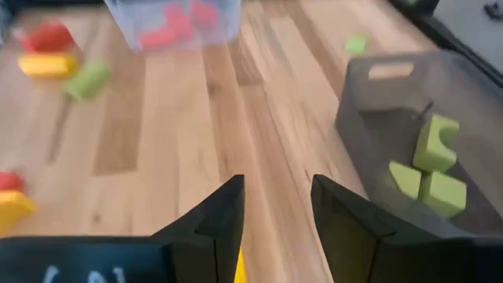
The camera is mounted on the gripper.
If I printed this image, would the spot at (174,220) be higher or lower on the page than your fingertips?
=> lower
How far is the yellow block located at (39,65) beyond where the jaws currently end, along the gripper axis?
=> 10.3 inches
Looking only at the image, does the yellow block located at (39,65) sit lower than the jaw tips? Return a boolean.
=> false
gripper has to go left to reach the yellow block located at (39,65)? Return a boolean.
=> true
